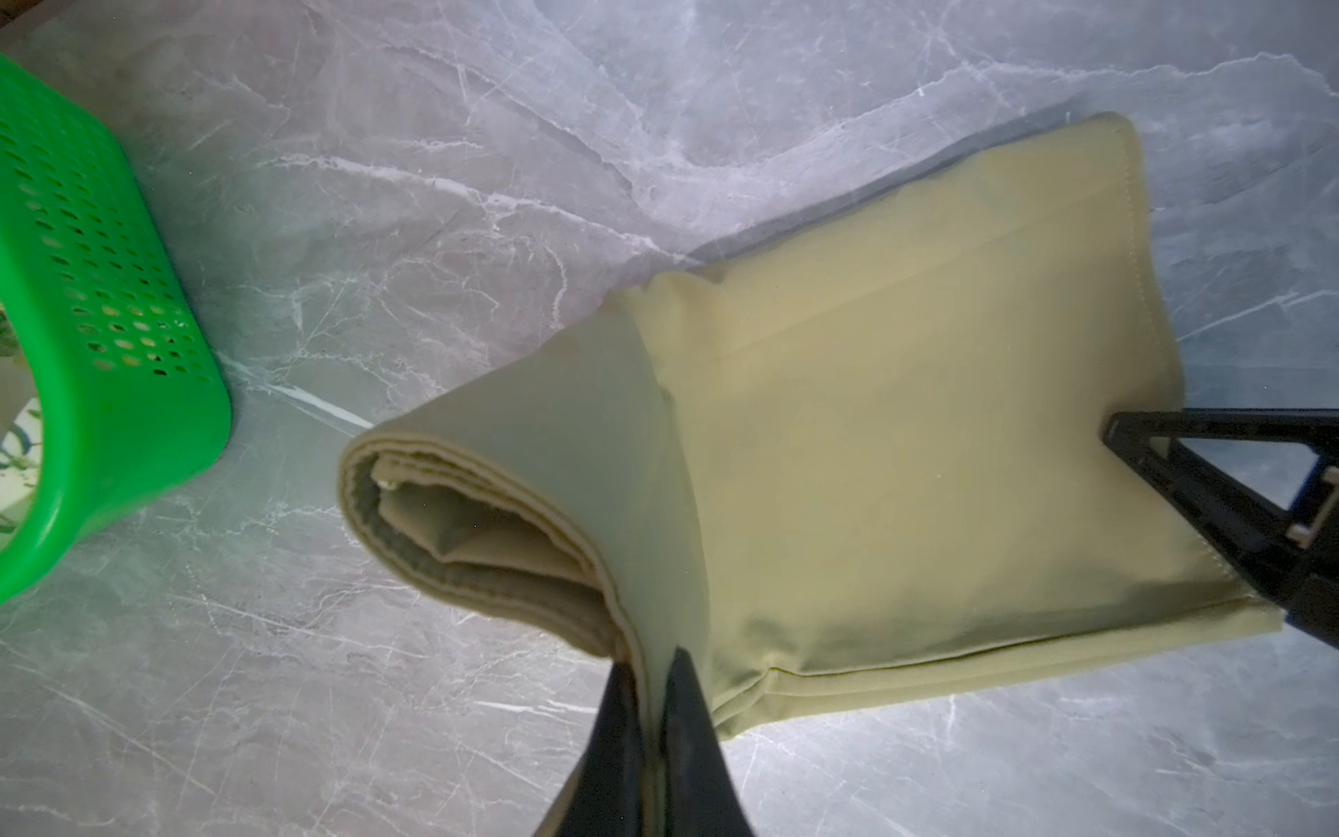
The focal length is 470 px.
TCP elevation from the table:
15.0 cm
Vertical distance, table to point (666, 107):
0.0 cm
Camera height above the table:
24.2 cm
